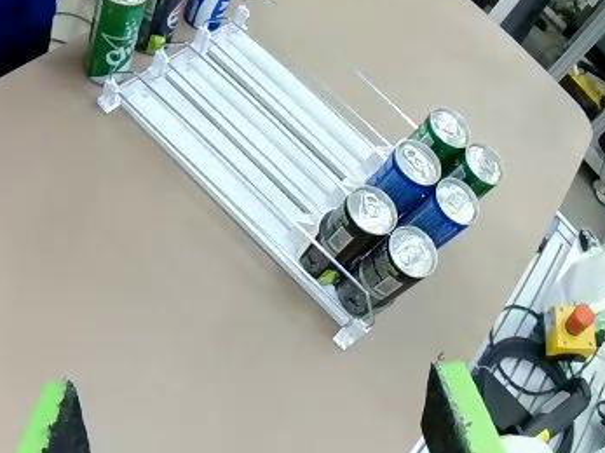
The spot at pixel (367,316) sits 65.1 centimeters from the camera.
The distance from the spot at pixel (314,155) to the spot at pixel (295,375) is 26.6 centimeters.
Between the spot at pixel (489,112) and the spot at pixel (384,309), the more distant from the lens is the spot at pixel (489,112).
